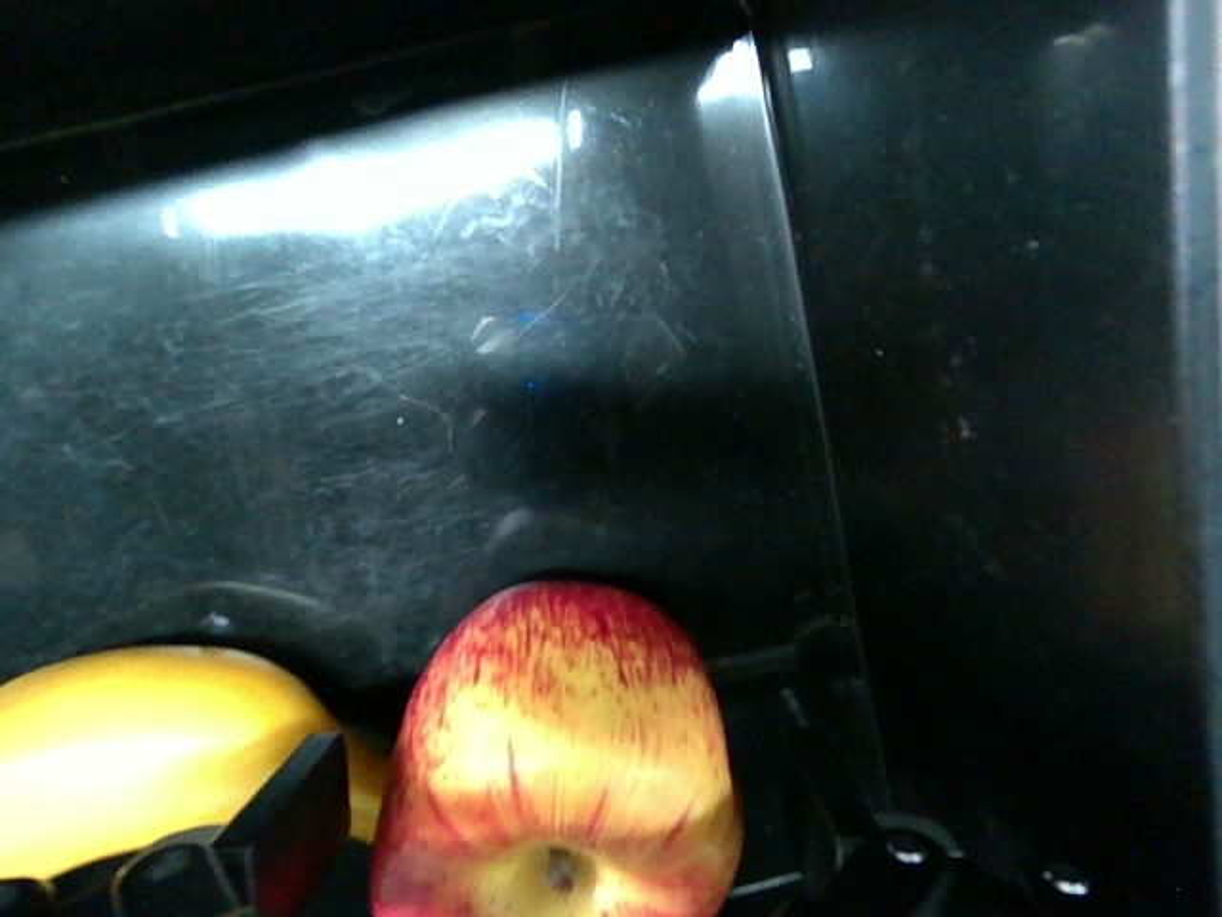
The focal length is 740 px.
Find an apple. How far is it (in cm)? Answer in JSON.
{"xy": [562, 784], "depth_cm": 12.0}
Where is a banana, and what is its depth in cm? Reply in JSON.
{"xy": [134, 746], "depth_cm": 14.4}
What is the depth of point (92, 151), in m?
0.148
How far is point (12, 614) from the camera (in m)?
0.169
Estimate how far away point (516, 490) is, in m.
0.172
